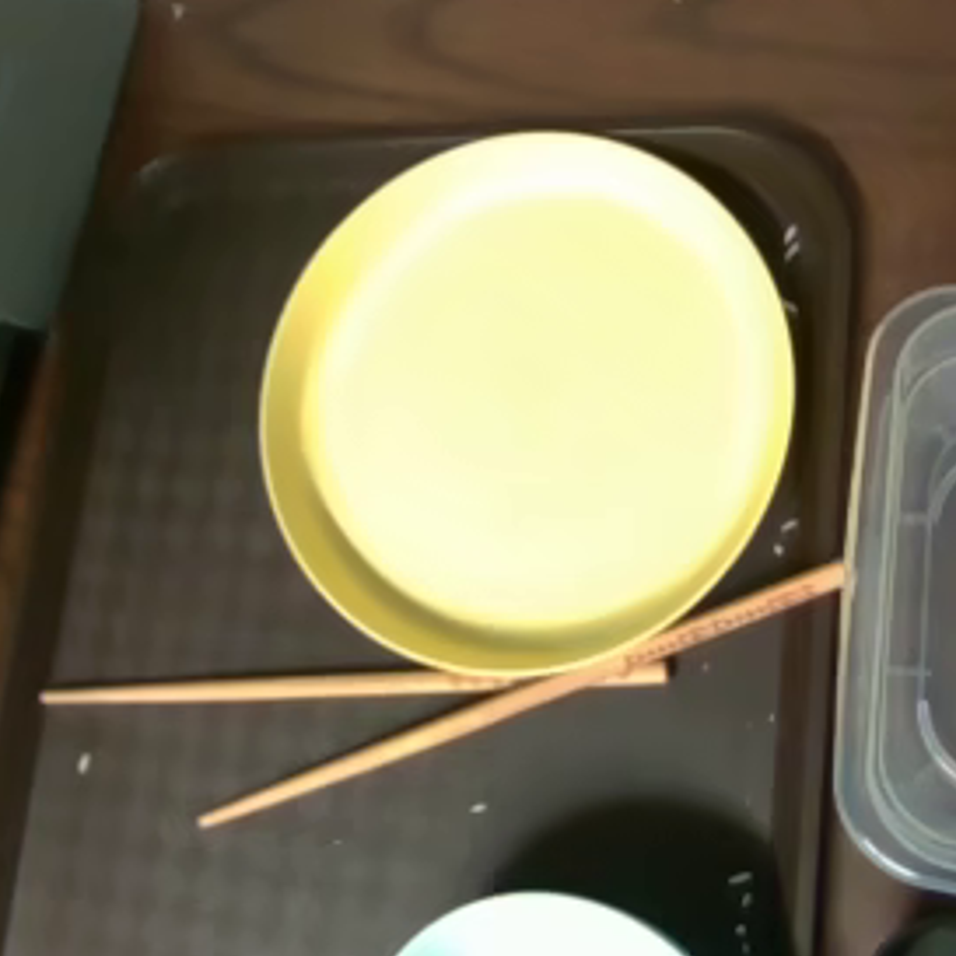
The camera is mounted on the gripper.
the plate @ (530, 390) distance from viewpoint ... 40 centimetres
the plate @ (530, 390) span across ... 19 centimetres
